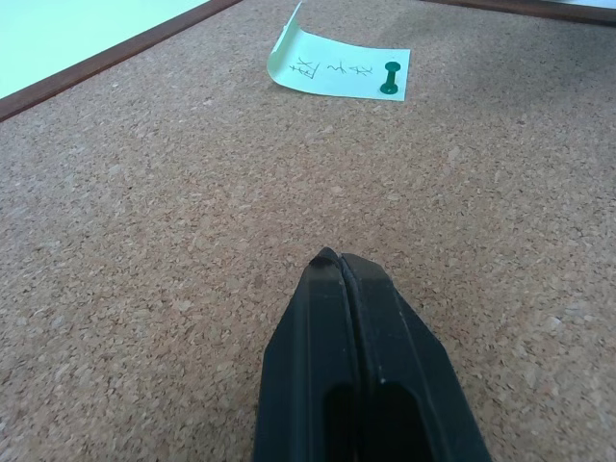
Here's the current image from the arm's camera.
What's the z-distance of the note at (336, 68) from the camera? Give it in millimetres. Digits only.
185
Checking: how far is the spot at (261, 136) from my camera right now? Give it in millimetres. Digits only.
154
The spot at (371, 172) closer than the spot at (262, 128)?
Yep.
What's the distance between the note at (336, 68) and the spot at (137, 242)? Give it in millimetres. Digits only.
126
